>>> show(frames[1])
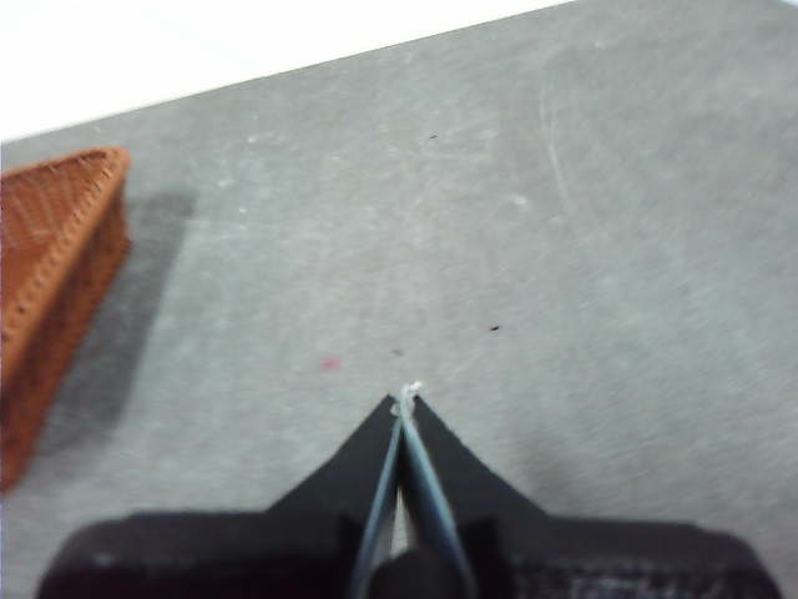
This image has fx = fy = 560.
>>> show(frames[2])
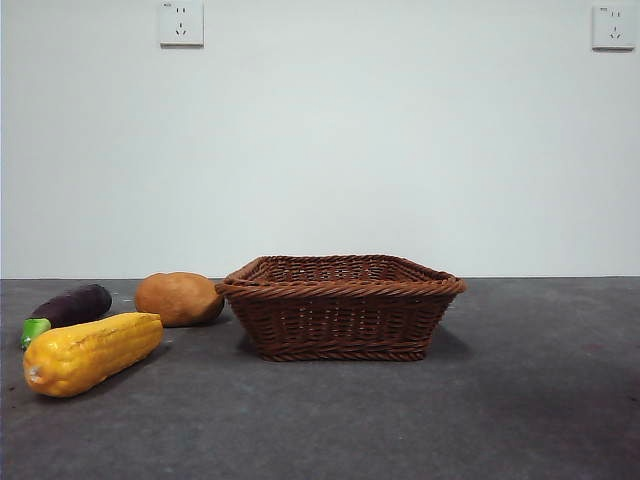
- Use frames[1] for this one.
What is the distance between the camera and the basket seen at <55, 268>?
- ~308 mm
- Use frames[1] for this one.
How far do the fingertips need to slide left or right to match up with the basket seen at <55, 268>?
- 192 mm left
